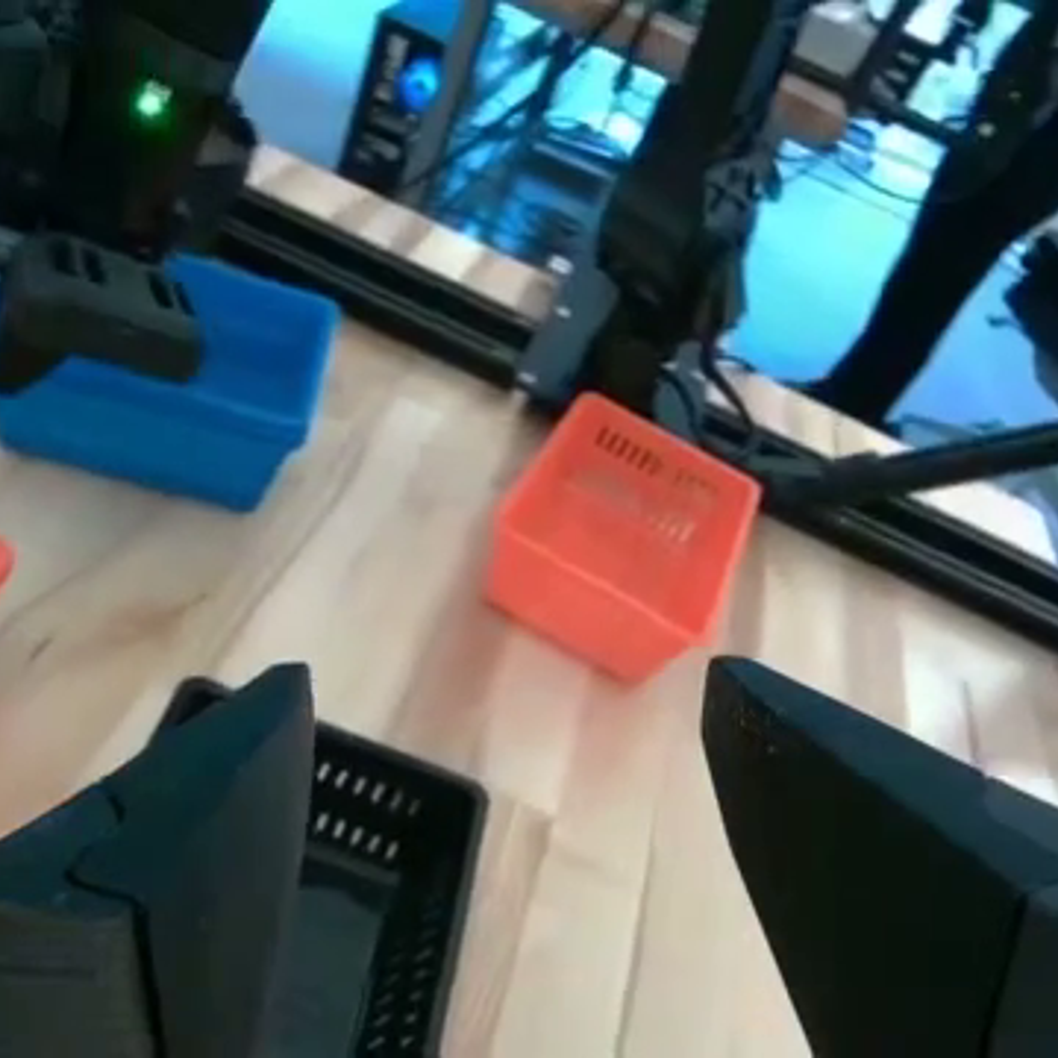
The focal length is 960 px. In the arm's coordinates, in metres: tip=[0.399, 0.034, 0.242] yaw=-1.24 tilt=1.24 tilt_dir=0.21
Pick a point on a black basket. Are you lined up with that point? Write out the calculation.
Black basket: at (395, 827)
Going straight down, the gripper lands: below the image
Offset right in the image ≈ 0.051 m
Offset up in the image ≈ 0.122 m
Image right, in the arm's axes = (cos(yaw), sin(yaw)) = (cos(-1.24), sin(-1.24)) = (0.325, -0.946)
Image up, in the arm's axes = (-sin(yaw), cos(yaw)) = (0.946, 0.325)
Move = offset right × image right + offset up × image up = 0.051 × (0.325, -0.946) + 0.122 × (0.946, 0.325) = (0.132, -0.009) m
New position = tip + move = (0.399, 0.034) + (0.132, -0.009) = (0.531, 0.025) m
Length of the move = √(0.132² + (-0.009)²) = 0.132 m
Lined up (within 0.02 m)? 0.132 ≥ 0.02, so no
